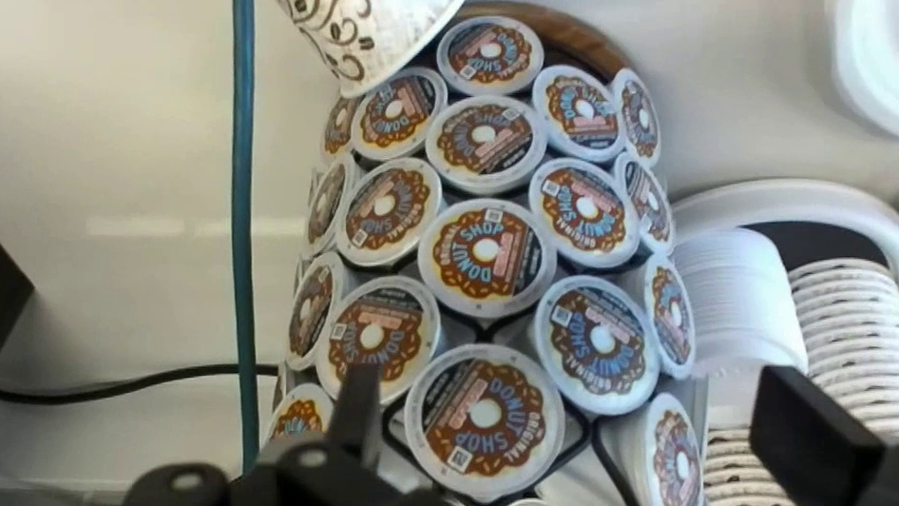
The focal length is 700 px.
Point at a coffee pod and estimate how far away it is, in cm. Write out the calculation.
Position in the image: (486, 405)
Endpoints: (429, 366), (540, 477)
Span in the image = √((540 − 429)² + (477 − 366)²) = 157 px
True span ≈ 5.0 cm
Distance from the camera = focal length × true span / span in the image = 700 × 5.0 / 157 = 22.3 cm
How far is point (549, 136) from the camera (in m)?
0.299
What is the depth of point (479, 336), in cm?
24.3
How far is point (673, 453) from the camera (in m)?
0.237
